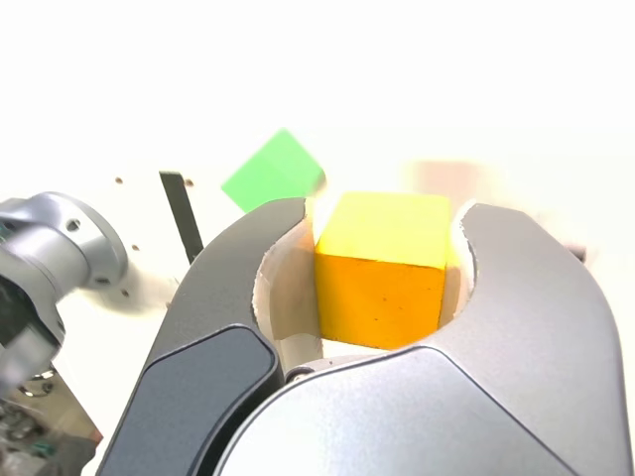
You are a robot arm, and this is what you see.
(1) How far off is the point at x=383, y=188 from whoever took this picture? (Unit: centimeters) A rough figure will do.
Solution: 25 cm.
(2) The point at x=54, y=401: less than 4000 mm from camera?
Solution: Yes.
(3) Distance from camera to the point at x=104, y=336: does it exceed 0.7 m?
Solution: No.
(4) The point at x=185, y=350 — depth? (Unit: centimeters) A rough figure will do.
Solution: 7 cm.
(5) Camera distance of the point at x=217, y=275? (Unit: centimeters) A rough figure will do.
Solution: 9 cm.
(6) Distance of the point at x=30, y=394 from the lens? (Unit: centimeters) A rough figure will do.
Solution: 239 cm.
